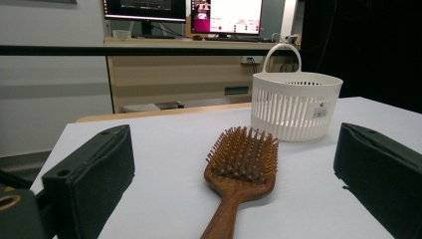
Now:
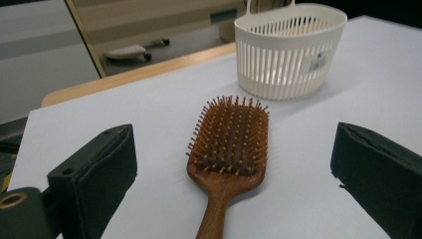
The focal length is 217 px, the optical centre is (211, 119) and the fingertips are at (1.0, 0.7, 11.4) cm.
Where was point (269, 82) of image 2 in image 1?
[278, 123]
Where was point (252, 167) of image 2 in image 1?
[263, 177]
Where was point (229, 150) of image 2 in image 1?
[243, 162]
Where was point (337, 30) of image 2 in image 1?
[335, 86]
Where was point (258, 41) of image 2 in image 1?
[271, 87]
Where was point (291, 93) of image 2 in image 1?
[297, 135]
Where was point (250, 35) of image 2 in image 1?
[264, 82]
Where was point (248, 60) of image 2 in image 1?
[261, 103]
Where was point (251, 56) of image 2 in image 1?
[264, 100]
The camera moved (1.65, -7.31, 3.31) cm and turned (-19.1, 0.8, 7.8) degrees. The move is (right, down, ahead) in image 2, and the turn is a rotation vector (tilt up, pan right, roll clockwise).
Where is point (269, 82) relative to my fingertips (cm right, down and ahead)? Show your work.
In image 1: (278, 123)
Lens distortion: small
Without the rotation = (278, 123) rotated by (19.1, -0.8, -7.8) degrees = (273, 39)
Shift in y = 39 - 82 = -43 px
Pixels from centre = 39 - 119 = -80 px
Depth = (focal length * move down - pixels from centre * move ahead) / shift = (217 * (-7.31) - (-80) * 3.31) / (-43) = (-1586.27 - (-264.8)) / (-43) = -1321.47 / (-43) = 30.7 cm
Right of the camera = (x - centre x) * depth / focal length = (269 - 211) * 30.7 / 217 = 8.2 cm
Down from the camera = (y - centre y) * depth / focal length = (82 - 119) * 30.7 / 217 = -5.2 cm
From the fingertips = (right, down, depth) - fingertips = (8.2, -5.2, 30.7) - (1.0, 0.7, 11.4) = (7.2, -5.9, 19.3) cm
If I closed now, would that point be between the fingertips? no
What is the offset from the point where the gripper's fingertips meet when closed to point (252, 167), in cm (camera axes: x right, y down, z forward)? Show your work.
In image 1: (263, 177)
Lens distortion: small
Without the rotation = (263, 177) rotated by (19.1, -0.8, -7.8) degrees = (261, 96)
Shift in y = 96 - 167 = -71 px
Pixels from centre = 96 - 119 = -23 px
Depth = (focal length * move down - pixels from centre * move ahead) / shift = (217 * (-7.31) - (-23) * 3.31) / (-71) = (-1586.27 - (-76.13)) / (-71) = -1510.14 / (-71) = 21.3 cm
Right of the camera = (x - centre x) * depth / focal length = (252 - 211) * 21.3 / 217 = 4.0 cm
Down from the camera = (y - centre y) * depth / focal length = (167 - 119) * 21.3 / 217 = 4.7 cm
From the fingertips = (right, down, depth) - fingertips = (4.0, 4.7, 21.3) - (1.0, 0.7, 11.4) = (3.0, 4.0, 9.9) cm
If I closed now, would that point be between the fingertips? no
